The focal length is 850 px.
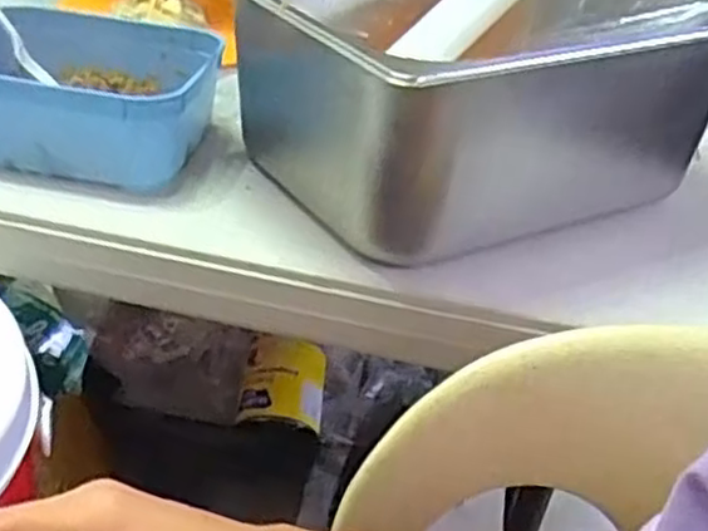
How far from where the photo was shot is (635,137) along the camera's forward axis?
0.562m

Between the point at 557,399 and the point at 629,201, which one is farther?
the point at 629,201

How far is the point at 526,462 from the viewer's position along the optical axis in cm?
44.5

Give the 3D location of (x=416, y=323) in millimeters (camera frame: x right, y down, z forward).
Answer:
(36, 34, 500)

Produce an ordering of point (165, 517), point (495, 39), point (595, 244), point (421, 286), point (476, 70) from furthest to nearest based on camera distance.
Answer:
point (495, 39) → point (595, 244) → point (421, 286) → point (476, 70) → point (165, 517)

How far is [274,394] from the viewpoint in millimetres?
696

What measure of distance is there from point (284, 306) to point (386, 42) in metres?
0.268

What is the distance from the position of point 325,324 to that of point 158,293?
105 mm

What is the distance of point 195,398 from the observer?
704mm

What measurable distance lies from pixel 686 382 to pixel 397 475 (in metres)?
0.148

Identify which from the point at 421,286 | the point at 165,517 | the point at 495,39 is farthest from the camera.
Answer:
the point at 495,39

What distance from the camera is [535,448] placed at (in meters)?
0.442

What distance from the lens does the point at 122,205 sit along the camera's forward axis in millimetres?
545

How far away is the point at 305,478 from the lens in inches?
27.76

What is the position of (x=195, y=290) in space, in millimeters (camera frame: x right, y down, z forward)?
(-97, 15, 513)

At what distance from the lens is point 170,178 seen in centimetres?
57.1

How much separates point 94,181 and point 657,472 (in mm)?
381

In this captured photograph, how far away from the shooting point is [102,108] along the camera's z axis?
52.4cm

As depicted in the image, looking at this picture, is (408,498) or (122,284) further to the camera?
(122,284)

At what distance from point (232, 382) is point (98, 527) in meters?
0.438

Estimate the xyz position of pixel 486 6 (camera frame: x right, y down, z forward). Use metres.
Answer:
(0.102, -0.201, 0.672)

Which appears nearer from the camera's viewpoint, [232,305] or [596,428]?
[596,428]

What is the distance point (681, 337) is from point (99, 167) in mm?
365
